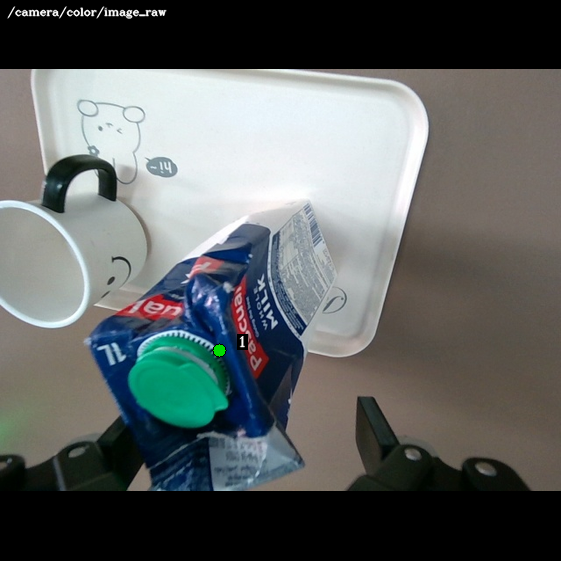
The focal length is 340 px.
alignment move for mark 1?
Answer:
Slide 10 mm to the left and 44 mm up.
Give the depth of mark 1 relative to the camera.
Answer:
Somewhere near 109 mm.
